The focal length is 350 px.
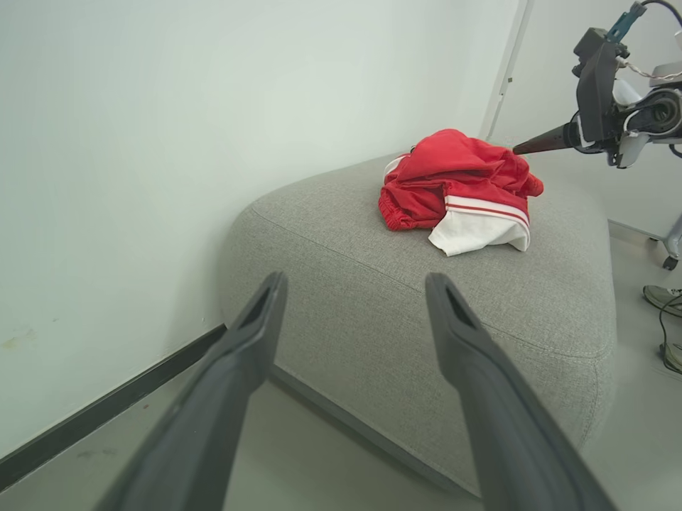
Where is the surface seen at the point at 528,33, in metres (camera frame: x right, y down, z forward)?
(0.709, -0.845, 1.260)

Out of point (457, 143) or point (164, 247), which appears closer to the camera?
point (457, 143)

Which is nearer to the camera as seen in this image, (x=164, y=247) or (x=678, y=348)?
(x=164, y=247)

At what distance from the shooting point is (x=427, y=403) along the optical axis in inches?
15.58

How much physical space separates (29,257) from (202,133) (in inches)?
10.00

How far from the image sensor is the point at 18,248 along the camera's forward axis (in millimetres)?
360

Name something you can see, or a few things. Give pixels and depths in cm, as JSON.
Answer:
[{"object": "seat", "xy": [398, 283], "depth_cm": 40.2}]

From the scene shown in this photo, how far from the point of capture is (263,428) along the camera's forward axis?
0.553 metres

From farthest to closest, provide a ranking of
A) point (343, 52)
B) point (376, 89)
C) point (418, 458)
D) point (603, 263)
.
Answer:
point (376, 89), point (343, 52), point (603, 263), point (418, 458)

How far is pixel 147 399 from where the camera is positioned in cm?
56.3

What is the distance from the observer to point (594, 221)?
24.72 inches

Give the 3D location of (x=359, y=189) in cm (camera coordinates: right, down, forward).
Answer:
(3.2, -10.5, 55.5)

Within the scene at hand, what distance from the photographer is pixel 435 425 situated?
1.308ft

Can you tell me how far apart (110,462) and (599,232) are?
2.888 feet

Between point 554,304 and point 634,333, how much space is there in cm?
86.0

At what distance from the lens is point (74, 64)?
1.121 feet

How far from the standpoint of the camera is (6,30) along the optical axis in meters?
0.292

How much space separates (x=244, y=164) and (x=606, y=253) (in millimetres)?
615
